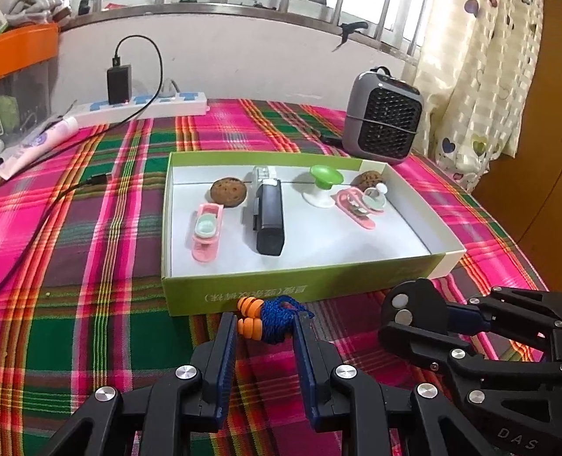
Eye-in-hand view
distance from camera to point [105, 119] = 0.345 m
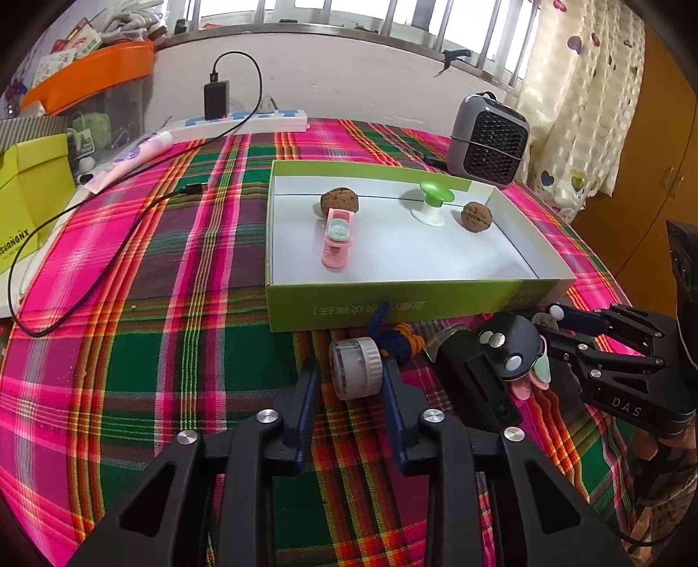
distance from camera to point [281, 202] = 0.216 m
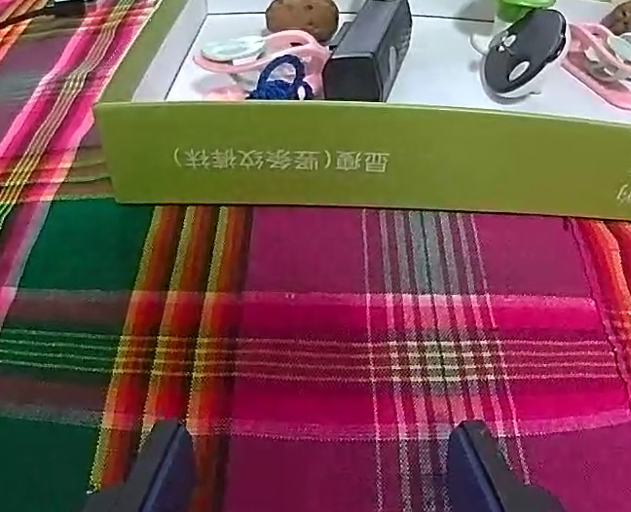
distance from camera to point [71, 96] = 0.229 m
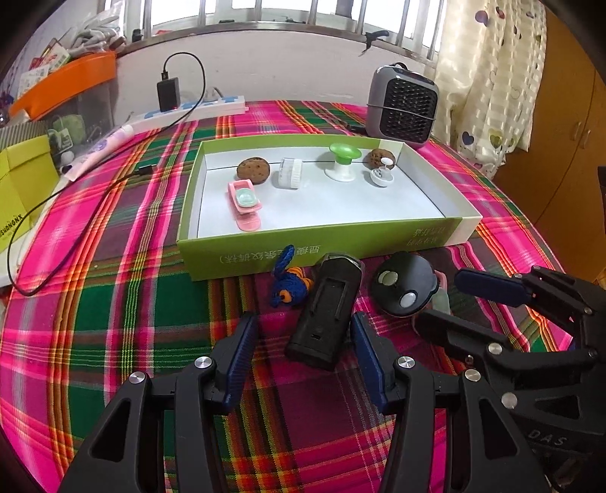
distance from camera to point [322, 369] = 0.113 m
